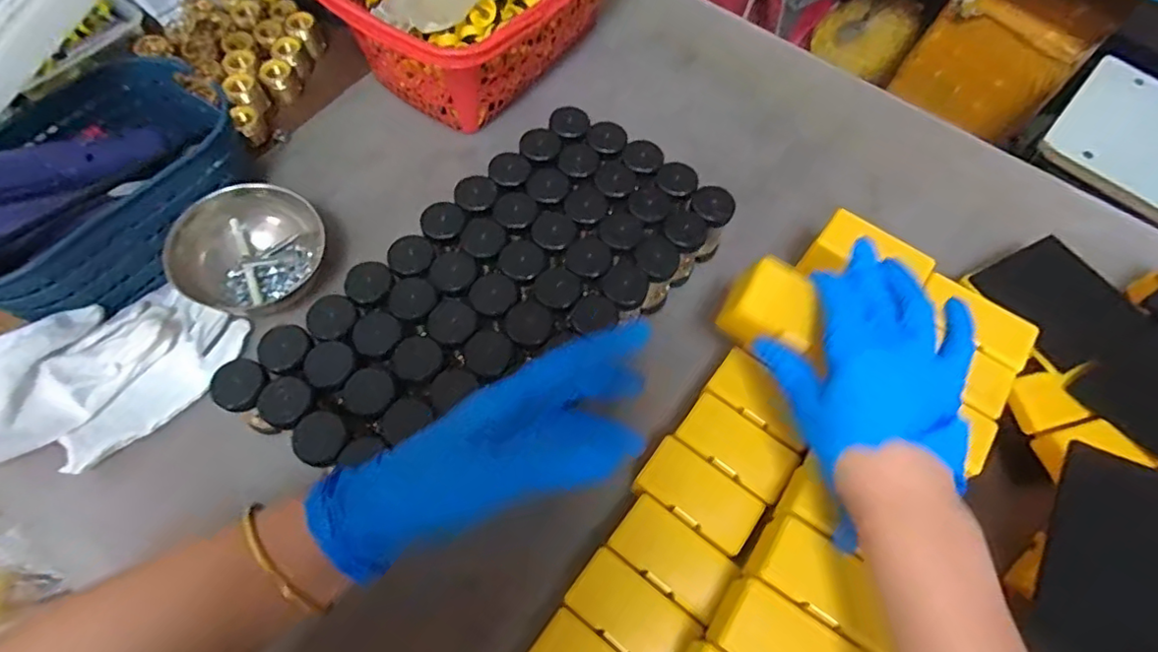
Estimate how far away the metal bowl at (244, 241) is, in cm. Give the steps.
Edges: (162, 249), (325, 249)
Actual size ≈ 13.1 cm
Apparent size = 325 - 162 = 163 px
Focal length ≈ 590 px
Distance from the camera = focal length · actual size / apparent size = 590 · 13.1 / 163 = 47.4 cm
